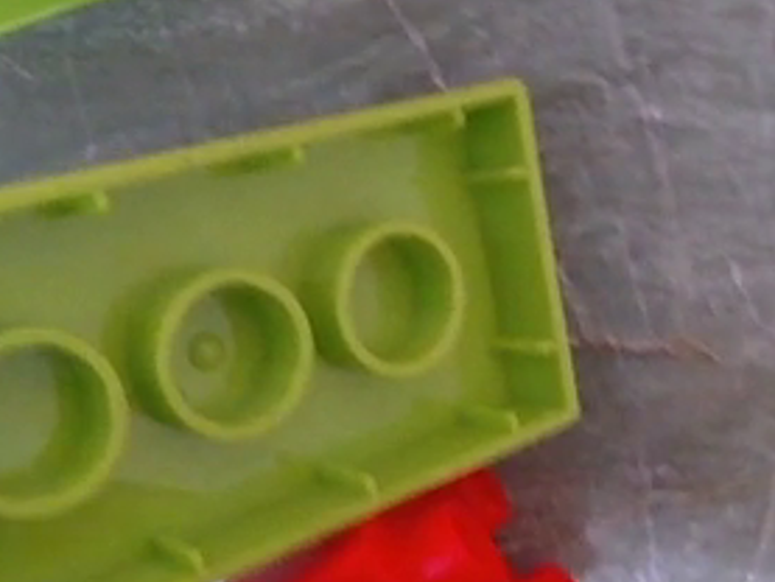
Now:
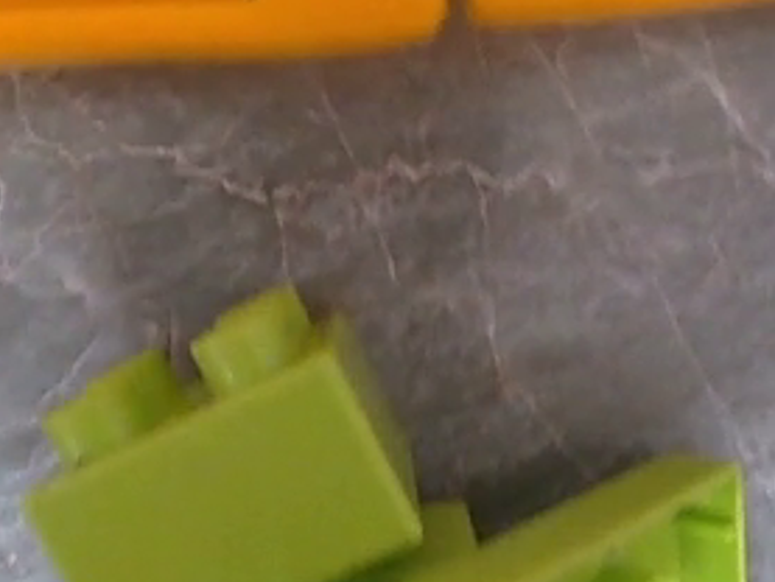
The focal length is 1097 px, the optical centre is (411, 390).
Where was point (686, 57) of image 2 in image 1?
out of view
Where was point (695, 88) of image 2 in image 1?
out of view
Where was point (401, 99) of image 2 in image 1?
out of view
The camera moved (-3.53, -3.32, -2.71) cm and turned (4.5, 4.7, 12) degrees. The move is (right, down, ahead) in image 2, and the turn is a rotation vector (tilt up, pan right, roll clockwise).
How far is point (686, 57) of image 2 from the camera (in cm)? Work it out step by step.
Match in image 1: out of view, so can't triangulate
Depth by eye ≈ 12.2 cm
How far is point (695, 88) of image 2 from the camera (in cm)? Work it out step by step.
Match in image 1: out of view, so can't triangulate
Depth by eye ≈ 12.3 cm
